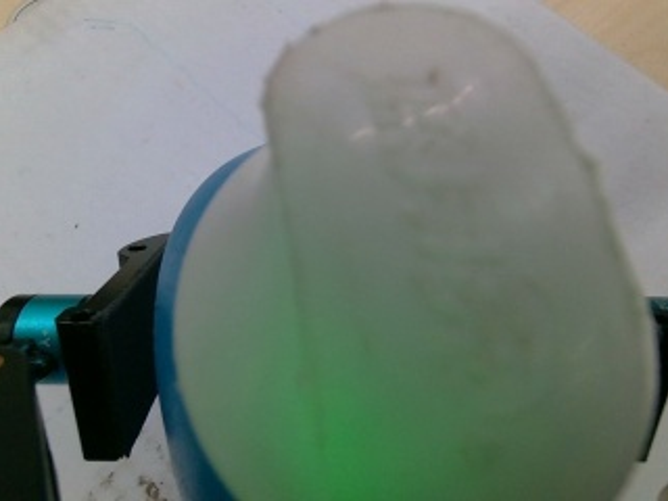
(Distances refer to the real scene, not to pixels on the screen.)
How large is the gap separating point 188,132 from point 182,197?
0.039 m

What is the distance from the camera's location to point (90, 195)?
228 millimetres

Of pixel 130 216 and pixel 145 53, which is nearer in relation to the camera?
pixel 130 216

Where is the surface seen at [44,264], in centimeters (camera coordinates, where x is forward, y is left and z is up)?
(21.5, 14.4, -0.7)

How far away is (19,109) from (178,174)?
0.334ft

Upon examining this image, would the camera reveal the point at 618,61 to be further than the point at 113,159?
Yes

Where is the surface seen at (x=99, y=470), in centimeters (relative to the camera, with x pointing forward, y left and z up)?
(18.8, 10.1, -9.5)

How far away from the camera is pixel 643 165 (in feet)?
0.832

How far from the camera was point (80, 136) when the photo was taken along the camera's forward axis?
0.238m

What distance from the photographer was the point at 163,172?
23.5 centimetres

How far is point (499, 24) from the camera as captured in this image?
0.923 ft

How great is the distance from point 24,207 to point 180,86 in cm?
10.6

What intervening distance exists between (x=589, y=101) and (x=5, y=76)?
336 millimetres

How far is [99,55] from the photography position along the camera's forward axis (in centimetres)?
25.6

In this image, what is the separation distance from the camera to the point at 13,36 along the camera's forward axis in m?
0.256

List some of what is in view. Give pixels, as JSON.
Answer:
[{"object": "blue band", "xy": [170, 293]}]

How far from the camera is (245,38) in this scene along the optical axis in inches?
10.44

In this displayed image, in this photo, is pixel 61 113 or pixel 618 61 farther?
pixel 618 61
